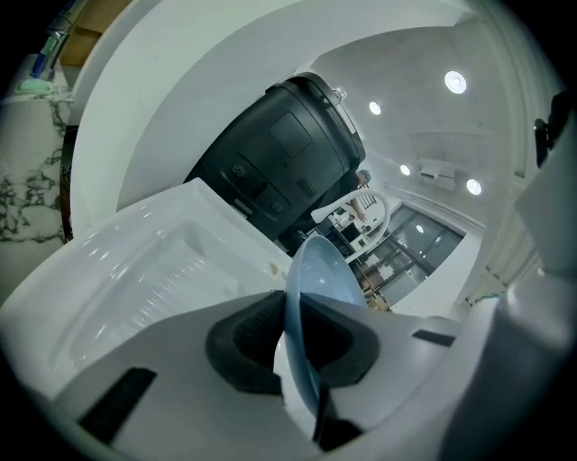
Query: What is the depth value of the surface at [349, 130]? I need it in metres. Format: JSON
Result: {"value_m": 0.439}
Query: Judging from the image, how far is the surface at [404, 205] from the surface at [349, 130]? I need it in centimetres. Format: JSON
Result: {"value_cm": 695.9}
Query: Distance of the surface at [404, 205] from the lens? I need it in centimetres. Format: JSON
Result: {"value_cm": 510.6}
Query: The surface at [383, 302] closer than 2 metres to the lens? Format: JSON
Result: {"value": false}
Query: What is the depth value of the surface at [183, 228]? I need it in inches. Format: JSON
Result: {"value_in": 9.1}
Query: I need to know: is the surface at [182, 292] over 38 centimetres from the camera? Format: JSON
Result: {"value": false}
